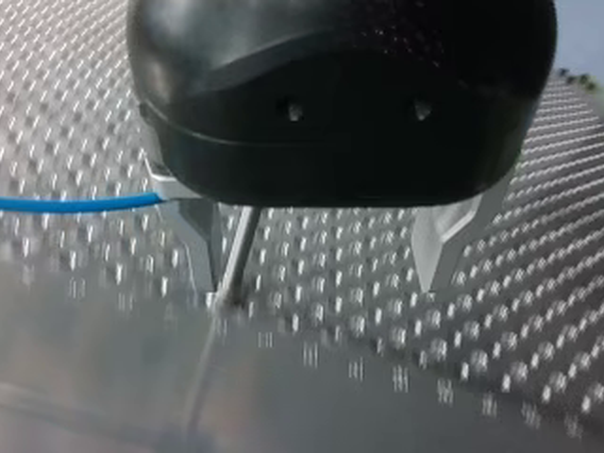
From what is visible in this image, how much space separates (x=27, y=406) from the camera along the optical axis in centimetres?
18.3

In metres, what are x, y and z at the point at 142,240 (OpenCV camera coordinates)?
(-0.075, 0.007, 0.265)

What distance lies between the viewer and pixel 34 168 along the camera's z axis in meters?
0.284

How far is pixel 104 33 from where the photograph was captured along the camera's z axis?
45.2 centimetres

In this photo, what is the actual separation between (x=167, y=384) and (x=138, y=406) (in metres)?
0.014

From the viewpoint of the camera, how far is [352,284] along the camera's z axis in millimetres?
287

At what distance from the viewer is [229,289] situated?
0.817 feet

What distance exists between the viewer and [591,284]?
0.363 m

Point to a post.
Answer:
(242,248)

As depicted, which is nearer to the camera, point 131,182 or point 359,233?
point 131,182

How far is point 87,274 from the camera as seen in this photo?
0.777 ft

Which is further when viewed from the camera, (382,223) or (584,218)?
(584,218)

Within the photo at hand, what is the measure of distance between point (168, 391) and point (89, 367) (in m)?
0.030

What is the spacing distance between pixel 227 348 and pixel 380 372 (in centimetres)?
6.6

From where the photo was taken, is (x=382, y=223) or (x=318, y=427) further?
(x=382, y=223)

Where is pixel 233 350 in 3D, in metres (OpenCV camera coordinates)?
(-0.028, 0.050, 0.229)

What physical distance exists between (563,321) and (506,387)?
0.077 m

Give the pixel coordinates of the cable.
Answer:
[10,202]

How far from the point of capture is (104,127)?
13.23 inches
